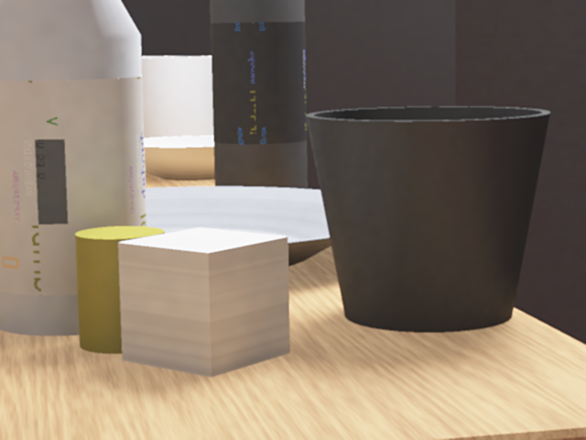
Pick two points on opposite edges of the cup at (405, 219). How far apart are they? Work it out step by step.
Real size ~ 7.5 cm
Edges: (326, 219), (529, 219)
Size in pixels = 529 - 326 = 203 px
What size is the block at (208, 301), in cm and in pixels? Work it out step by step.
Real size ~ 5.6 cm
Edges: (120, 304), (288, 300)
Size in pixels = sqrt((288 - 120)**2 + (304 - 300)**2) = 168 px
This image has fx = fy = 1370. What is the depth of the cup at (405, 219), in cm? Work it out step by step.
Depth = focal length * real size / size in pixels = 1370 * 7.5 / 203 = 50.6 cm
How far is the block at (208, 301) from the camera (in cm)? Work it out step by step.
Depth = focal length * real size / size in pixels = 1370 * 5.6 / 168 = 45.7 cm
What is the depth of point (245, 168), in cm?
85.3
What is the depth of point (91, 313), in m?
0.469
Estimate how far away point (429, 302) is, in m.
0.489
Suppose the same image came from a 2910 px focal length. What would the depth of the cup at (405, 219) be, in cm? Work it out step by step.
Depth = focal length * real size / size in pixels = 2910 * 7.5 / 203 = 107.5 cm
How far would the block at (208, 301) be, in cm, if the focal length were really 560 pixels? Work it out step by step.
Depth = focal length * real size / size in pixels = 560 * 5.6 / 168 = 18.7 cm
